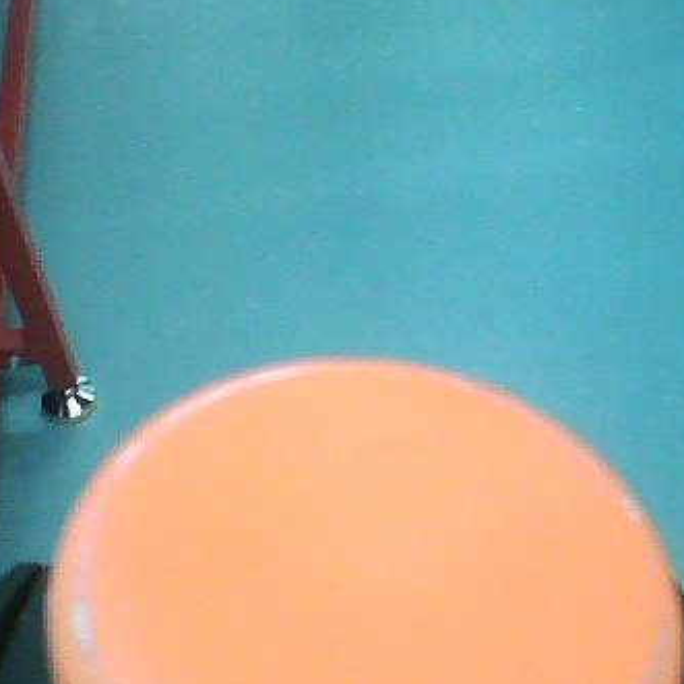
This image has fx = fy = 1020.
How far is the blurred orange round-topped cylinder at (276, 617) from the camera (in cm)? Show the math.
Physical size ≈ 5.2 cm
Edges: (48, 617), (682, 617)
Size in the image = 682 - 48 = 634 px
Depth = focal length * physical size / size in the image = 1020 * 5.2 / 634 = 8.4 cm
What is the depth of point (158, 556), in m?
0.085
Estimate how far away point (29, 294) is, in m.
1.291
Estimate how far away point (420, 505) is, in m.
0.090
